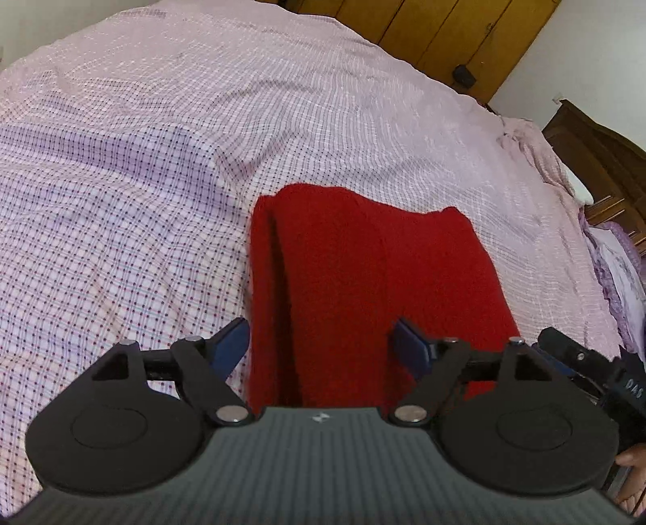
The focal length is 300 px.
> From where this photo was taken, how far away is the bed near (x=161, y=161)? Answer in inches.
9.8
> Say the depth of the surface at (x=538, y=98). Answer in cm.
179.5
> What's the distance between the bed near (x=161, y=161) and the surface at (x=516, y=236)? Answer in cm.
62.2
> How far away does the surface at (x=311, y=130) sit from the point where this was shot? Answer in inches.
16.6
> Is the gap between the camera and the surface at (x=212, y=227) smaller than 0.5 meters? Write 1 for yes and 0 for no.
1
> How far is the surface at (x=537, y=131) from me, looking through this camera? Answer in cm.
120.0
